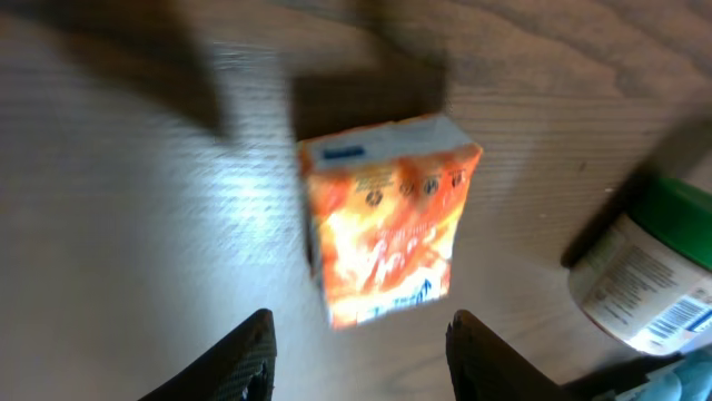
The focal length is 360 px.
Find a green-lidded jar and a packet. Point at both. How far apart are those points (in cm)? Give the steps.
Green-lidded jar: at (641, 276), depth ≈ 18.8 cm
Packet: at (386, 173), depth ≈ 9.8 cm
Gap in the image plane ≈ 14.8 cm
Depth gap = 18.8 - 9.8 = 9.0 cm
Total distance = √(gap in the image plane² + depth gap²) = √(14.8² + 9.0²) = 17.3 cm
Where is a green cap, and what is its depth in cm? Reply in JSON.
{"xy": [671, 211], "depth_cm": 18.1}
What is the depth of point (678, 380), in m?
0.497
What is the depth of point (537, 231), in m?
0.201
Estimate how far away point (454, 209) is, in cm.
11.2
